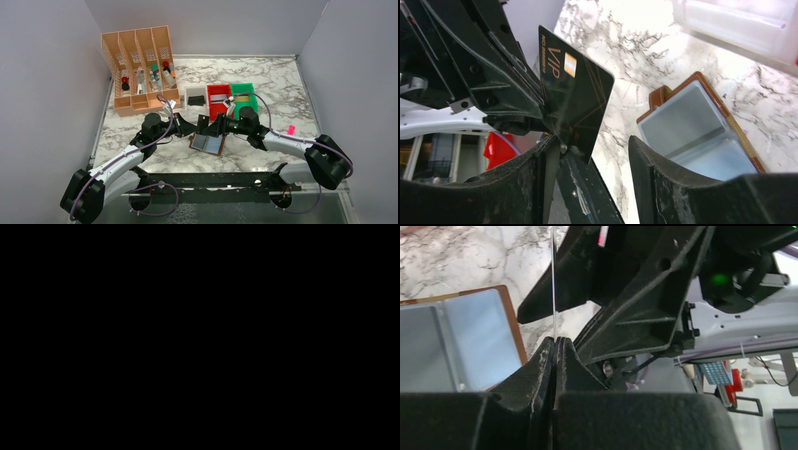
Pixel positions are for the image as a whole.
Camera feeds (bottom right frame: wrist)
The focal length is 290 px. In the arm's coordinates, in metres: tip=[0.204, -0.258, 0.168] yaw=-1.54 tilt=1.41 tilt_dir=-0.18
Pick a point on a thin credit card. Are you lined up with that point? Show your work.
Thin credit card: at (554, 277)
Going straight down, the gripper lands at: (417, 377)
Offset right in the image ≈ 0.025 m
Offset up in the image ≈ 0.060 m
Image right, in the arm's axes = (cos(yaw), sin(yaw)) = (cos(-1.54), sin(-1.54)) = (0.031, -1.000)
Image up, in the arm's axes = (-sin(yaw), cos(yaw)) = (1.000, 0.031)
Move = offset right * image right + offset up * image up = 0.025 * (0.031, -1.000) + 0.060 * (1.000, 0.031) = (0.061, -0.023) m
New position = tip + move = (0.204, -0.258) + (0.061, -0.023) = (0.265, -0.281) m
Length of the move = sqrt(0.061^2 + (-0.023)^2) = 0.065 m
Lined up (within 0.02 m)? 0.065 >= 0.02, so no
